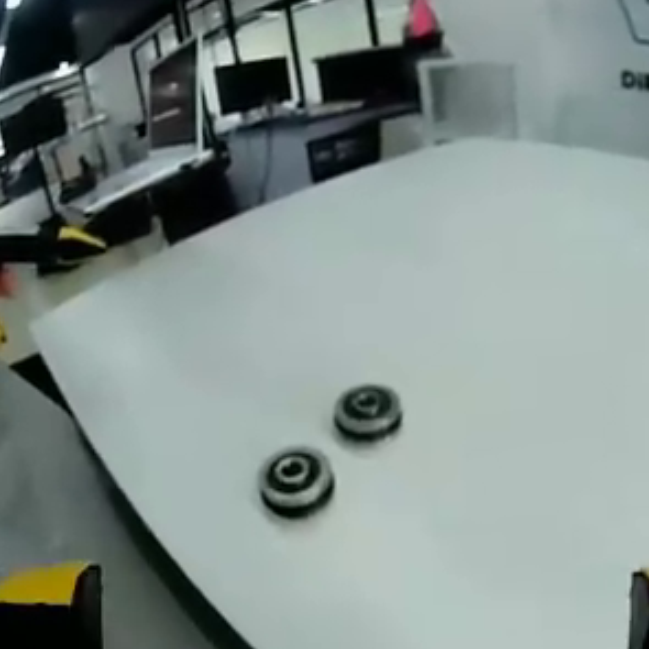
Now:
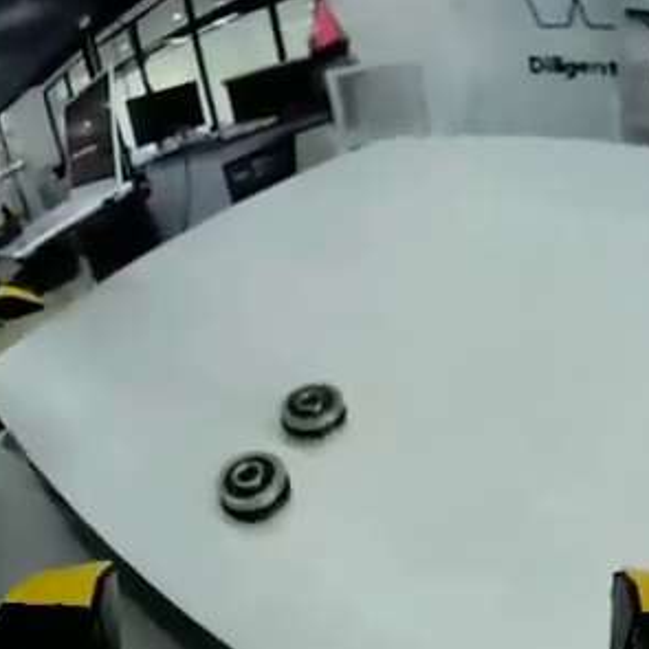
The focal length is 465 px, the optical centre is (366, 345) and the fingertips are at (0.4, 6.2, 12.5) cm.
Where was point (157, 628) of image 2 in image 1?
[171, 595]
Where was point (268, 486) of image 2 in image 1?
[312, 484]
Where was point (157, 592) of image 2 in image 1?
[177, 567]
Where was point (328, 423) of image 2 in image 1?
[383, 427]
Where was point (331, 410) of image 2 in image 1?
[386, 414]
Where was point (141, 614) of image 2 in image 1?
[160, 583]
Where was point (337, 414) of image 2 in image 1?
[393, 419]
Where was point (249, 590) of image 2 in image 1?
[280, 588]
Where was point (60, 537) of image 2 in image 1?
[97, 499]
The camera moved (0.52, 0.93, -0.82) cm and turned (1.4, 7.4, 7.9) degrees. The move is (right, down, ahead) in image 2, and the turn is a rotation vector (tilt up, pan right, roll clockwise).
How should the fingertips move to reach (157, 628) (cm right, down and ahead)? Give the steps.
In image 1: (171, 595)
Lens distortion: too large to triangulate
Depth ≈ 19.9 cm
Right of the camera ≈ -11.3 cm
Down from the camera ≈ 15.3 cm
From the fingertips = (right, down, depth) − fingertips = (-11.3, 15.3, 19.9) − (0.4, 6.2, 12.5) = (-11.7, 9.1, 7.4) cm
Between the fingers? no
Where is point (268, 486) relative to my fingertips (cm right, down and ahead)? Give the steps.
In image 1: (312, 484)
Lens distortion: too large to triangulate
Depth ≈ 24.7 cm
Right of the camera ≈ -5.4 cm
Down from the camera ≈ 7.9 cm
From the fingertips = (right, down, depth) − fingertips = (-5.4, 7.9, 24.7) − (0.4, 6.2, 12.5) = (-5.8, 1.7, 12.2) cm
Between the fingers? no
